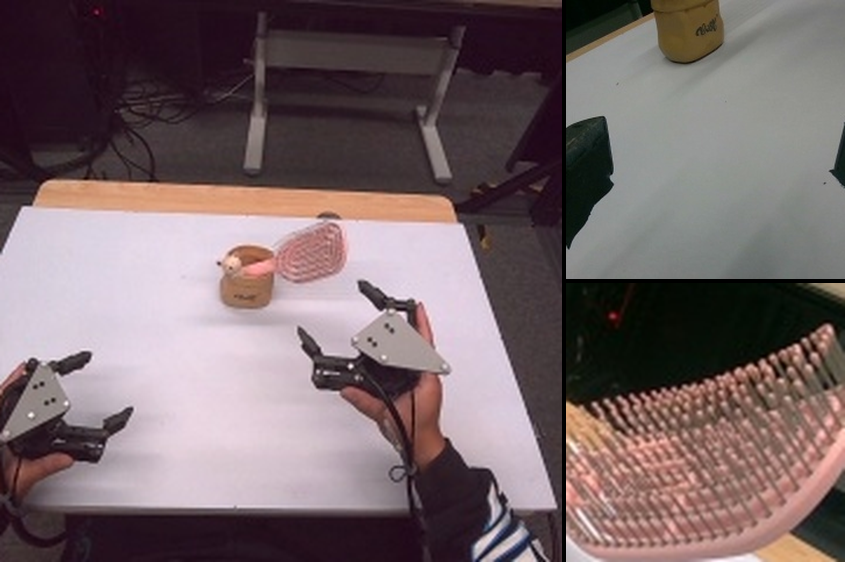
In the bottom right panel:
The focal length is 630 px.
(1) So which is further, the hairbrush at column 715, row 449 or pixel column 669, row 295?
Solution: pixel column 669, row 295
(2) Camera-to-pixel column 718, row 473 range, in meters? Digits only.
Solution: 0.20
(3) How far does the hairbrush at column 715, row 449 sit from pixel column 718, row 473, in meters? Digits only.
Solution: 0.01
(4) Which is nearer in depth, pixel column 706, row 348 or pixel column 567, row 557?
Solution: pixel column 567, row 557
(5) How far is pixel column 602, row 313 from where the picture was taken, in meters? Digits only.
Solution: 2.05
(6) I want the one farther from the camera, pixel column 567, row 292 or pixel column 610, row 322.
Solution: pixel column 610, row 322
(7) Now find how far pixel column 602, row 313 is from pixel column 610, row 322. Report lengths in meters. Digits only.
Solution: 0.06
